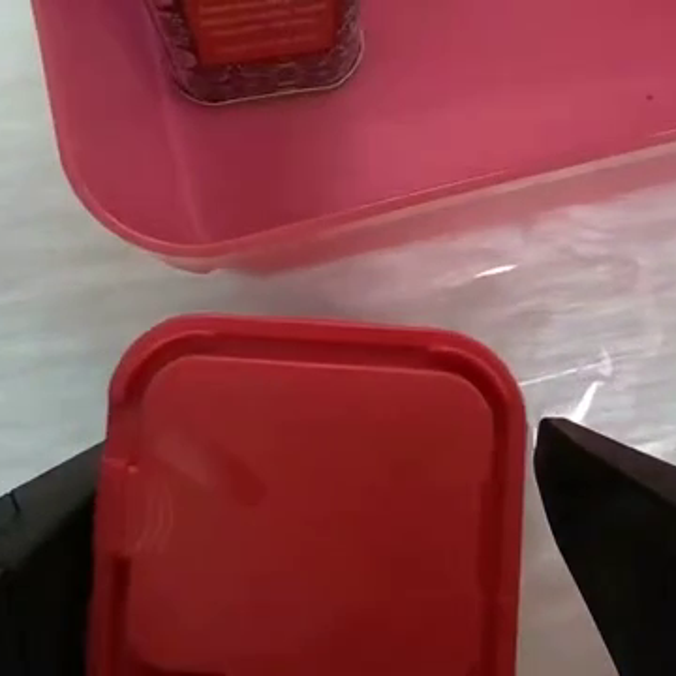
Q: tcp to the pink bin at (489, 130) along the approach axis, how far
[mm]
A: 65 mm.
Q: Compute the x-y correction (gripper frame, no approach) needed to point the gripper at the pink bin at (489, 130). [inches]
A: 1.4 in to the right, 2.1 in up.
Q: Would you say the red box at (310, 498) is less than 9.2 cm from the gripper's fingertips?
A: Yes.
